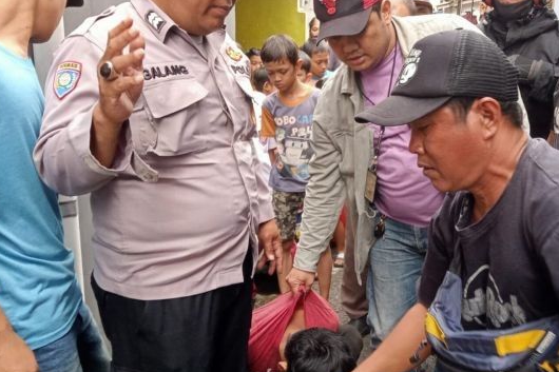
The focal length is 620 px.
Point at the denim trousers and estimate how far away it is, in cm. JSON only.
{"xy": [385, 315], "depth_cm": 187.1}
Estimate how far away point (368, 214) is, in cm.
185.5
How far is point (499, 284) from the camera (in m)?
1.047
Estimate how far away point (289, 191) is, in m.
2.906
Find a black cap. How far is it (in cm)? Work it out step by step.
Location: (445, 76)
Endpoints: (354, 118), (504, 55)
Size in pixels = √((504 − 354)² + (118 − 55)²) = 163 px
Physical size ≈ 27.5 cm
Distance = focal length × physical size / size in pixels = 620 × 27.5 / 163 = 104.6 cm
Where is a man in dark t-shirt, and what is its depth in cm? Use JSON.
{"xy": [534, 246], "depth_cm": 99.9}
